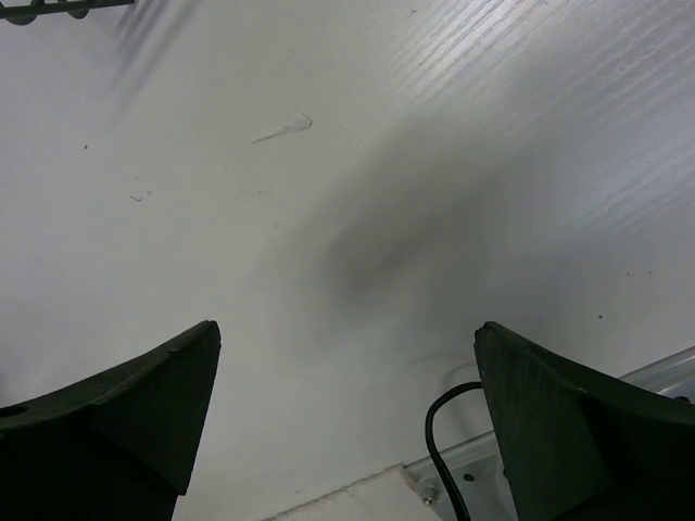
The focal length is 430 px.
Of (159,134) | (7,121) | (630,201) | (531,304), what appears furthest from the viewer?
(7,121)

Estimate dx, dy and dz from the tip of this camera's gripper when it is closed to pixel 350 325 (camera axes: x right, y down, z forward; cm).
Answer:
(0.0, 1.2, 9.5)

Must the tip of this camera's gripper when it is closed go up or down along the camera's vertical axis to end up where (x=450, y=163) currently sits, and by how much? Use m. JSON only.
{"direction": "up", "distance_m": 0.067}

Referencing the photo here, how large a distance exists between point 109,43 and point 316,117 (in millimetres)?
118

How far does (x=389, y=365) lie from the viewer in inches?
9.71

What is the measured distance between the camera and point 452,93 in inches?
6.90

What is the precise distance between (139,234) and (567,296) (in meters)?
0.246

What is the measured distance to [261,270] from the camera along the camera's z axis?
0.247m

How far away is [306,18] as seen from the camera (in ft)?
0.592

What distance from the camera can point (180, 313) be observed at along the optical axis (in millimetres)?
285

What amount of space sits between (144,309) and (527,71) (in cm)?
27.2

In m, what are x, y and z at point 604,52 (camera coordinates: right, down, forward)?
(0.090, -0.077, 0.153)

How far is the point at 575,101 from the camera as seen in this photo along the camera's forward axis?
163 millimetres

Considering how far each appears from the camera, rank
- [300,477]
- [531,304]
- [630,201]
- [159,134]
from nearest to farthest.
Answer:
[630,201] < [531,304] < [159,134] < [300,477]

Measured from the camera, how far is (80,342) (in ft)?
1.111

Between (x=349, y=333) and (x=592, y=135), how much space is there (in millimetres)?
154

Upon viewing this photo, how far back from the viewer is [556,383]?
0.296ft

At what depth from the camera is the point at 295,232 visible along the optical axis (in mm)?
229

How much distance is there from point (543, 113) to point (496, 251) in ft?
0.203

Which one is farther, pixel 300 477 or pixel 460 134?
pixel 300 477

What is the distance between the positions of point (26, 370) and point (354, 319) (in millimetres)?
340

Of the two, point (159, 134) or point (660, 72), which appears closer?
point (660, 72)

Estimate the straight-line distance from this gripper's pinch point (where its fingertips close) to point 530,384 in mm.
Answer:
65

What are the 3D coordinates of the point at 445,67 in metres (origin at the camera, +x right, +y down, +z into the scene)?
(0.037, -0.080, 0.172)

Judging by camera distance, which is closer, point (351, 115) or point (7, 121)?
point (351, 115)

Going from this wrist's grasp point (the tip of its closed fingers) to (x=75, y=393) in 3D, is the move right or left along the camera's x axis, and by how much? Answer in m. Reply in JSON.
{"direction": "left", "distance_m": 0.053}

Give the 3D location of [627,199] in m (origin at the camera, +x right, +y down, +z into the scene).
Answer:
(0.110, -0.027, 0.171)
